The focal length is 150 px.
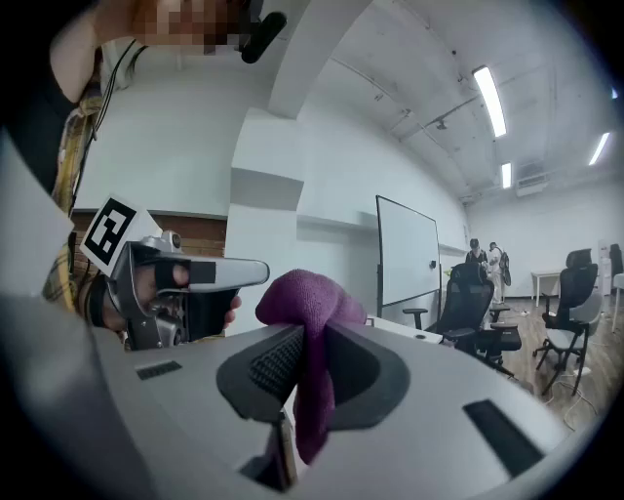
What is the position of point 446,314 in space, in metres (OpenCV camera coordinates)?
(1.277, 0.652, 1.079)

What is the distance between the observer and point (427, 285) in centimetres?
140.4

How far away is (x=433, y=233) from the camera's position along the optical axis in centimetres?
159.8

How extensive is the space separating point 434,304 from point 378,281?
6.422ft

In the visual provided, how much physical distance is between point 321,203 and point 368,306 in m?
1.057

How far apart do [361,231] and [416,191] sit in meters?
1.346

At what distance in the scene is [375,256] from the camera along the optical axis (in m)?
1.449

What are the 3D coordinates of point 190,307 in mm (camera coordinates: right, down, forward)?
(-138, 66, 129)

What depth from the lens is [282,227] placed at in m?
0.896

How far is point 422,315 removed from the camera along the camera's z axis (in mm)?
1835

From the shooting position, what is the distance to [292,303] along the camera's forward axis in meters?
0.100

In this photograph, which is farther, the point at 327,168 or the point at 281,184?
the point at 327,168

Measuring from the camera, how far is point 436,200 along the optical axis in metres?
2.218

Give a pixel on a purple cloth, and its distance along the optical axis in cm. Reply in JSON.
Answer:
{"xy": [302, 303], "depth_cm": 9.9}

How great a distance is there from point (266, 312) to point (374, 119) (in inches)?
102.04

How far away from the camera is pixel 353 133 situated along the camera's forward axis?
4.631ft

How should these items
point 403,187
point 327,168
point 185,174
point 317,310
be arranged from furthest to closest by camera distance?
point 403,187
point 327,168
point 185,174
point 317,310

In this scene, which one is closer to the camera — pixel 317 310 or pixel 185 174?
pixel 317 310
